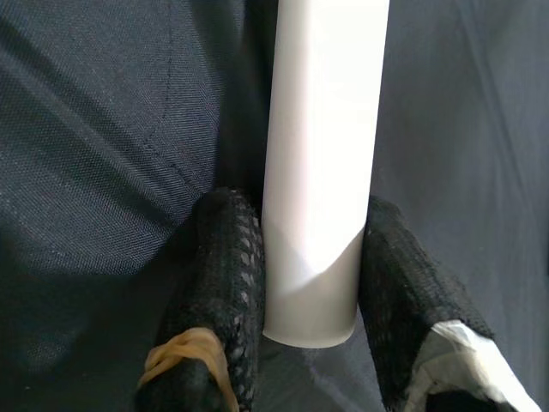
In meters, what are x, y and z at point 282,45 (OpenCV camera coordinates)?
(0.002, -0.039, 0.087)

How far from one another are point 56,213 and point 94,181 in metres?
0.011

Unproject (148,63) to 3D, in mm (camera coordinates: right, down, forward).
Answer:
(-31, -34, 84)

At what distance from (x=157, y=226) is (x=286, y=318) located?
0.132 ft

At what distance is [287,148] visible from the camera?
0.082 meters

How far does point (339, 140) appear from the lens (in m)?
0.080

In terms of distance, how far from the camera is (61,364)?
0.273 feet

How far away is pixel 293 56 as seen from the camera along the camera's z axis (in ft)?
0.275

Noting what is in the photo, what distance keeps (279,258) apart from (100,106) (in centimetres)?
5.3

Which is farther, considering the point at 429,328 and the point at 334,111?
the point at 334,111

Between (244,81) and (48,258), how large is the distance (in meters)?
0.067

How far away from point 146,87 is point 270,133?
3.2 cm

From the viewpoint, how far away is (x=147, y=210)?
8.7 centimetres

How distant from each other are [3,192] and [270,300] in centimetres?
6.4

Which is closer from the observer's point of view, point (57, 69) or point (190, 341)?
point (190, 341)

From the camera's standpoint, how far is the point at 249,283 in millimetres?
66

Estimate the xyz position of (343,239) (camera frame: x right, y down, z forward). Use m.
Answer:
(0.015, 0.008, 0.078)

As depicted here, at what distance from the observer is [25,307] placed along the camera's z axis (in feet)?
0.262

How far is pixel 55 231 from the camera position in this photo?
0.253 feet

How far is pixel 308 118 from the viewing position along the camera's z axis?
0.266 feet

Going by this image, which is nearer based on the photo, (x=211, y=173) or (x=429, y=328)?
(x=429, y=328)
